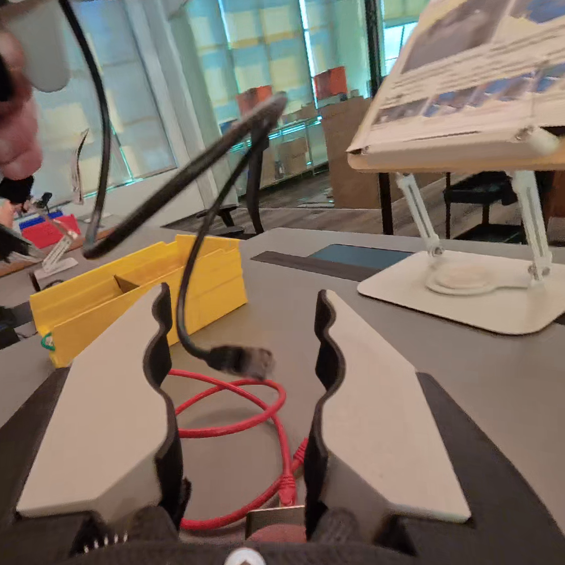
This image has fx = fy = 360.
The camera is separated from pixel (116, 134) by 4.962 metres.
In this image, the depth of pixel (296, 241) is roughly 0.825 metres.
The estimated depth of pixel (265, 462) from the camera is 0.277 metres.
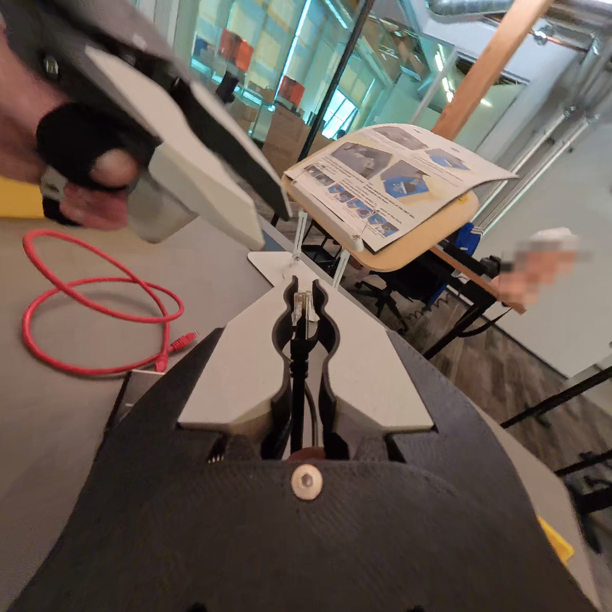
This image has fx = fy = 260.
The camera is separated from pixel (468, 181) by 0.452 metres.
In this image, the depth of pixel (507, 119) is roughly 2.929 metres.
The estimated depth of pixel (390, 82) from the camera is 4.581 metres.
